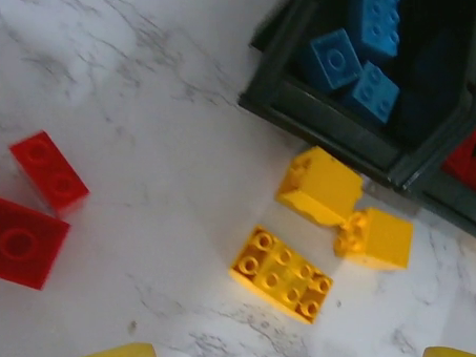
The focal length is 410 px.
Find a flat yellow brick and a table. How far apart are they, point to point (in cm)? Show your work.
Flat yellow brick: at (282, 274), depth ≈ 24.2 cm
Table: at (161, 83), depth ≈ 23.4 cm
Difference across the image ≈ 13.0 cm
Depth difference = 24.2 − 23.4 = 0.8 cm
Distance = √(difference across the image² + depth difference²) = √(13.0² + 0.8²) = 13.0 cm
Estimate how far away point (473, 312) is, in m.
0.35
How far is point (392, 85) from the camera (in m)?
0.29
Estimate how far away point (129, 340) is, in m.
0.22
